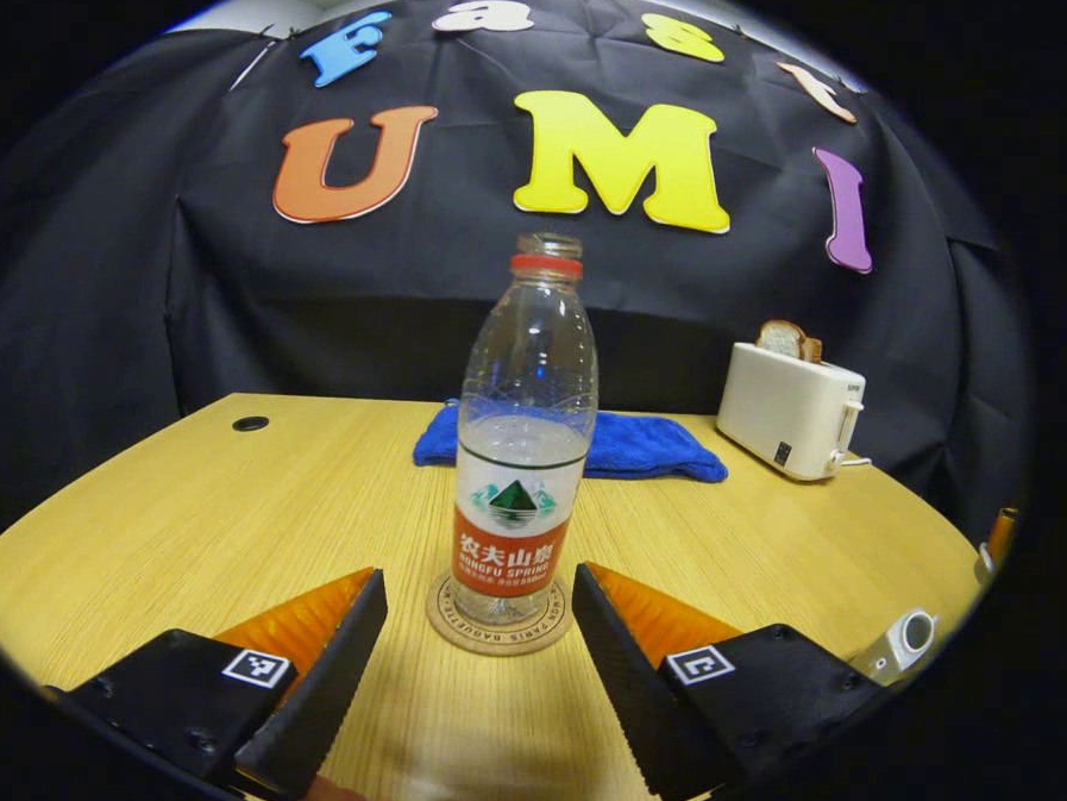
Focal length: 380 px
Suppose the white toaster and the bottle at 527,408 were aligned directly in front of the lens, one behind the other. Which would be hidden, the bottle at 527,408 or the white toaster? the white toaster
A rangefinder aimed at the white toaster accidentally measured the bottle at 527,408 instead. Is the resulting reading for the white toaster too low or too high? too low
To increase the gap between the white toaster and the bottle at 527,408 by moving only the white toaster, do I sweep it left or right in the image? right
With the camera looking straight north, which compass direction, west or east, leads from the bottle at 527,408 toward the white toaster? east
